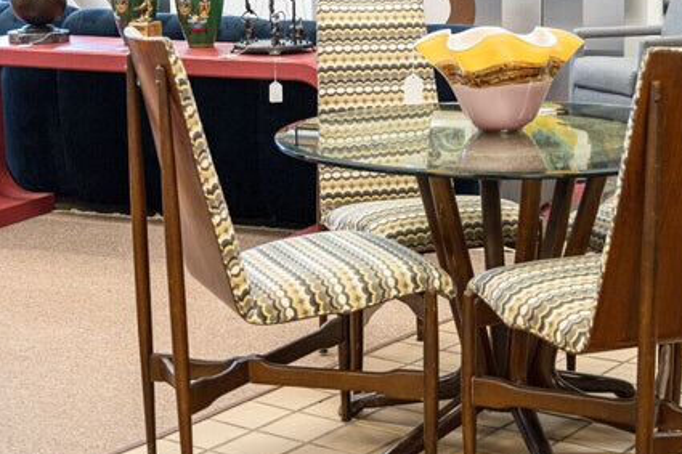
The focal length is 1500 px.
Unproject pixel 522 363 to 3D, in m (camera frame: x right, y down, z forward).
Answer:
(0.44, 0.33, 3.62)

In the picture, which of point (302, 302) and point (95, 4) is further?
point (95, 4)

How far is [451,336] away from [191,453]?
4.84ft

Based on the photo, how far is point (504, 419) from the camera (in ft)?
12.7

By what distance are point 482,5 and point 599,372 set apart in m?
5.07

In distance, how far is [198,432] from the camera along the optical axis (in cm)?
384

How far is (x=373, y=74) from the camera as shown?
4495 mm

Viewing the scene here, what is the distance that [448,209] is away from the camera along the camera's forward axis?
3.62m

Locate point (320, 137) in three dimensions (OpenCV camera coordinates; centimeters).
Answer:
(-5, -22, 375)

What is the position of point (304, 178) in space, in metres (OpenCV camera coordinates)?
(-0.15, -0.19, 5.99)

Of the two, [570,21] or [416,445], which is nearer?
[416,445]

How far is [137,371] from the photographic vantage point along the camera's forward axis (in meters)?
4.33

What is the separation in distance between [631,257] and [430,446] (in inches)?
29.6

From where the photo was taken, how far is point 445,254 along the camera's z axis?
3752mm

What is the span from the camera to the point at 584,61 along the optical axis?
7.39 metres

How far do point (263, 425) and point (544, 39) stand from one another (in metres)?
1.22

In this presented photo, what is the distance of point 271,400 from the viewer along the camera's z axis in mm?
4085

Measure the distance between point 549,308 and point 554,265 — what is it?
28 cm

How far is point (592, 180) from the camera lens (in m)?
3.50

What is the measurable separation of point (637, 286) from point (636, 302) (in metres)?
0.04

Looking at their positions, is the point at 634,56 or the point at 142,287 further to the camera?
the point at 634,56

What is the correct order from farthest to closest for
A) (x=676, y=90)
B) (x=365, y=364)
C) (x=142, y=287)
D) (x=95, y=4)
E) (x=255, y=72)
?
(x=95, y=4), (x=255, y=72), (x=365, y=364), (x=142, y=287), (x=676, y=90)

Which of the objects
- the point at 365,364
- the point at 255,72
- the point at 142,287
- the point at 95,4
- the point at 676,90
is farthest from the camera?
the point at 95,4
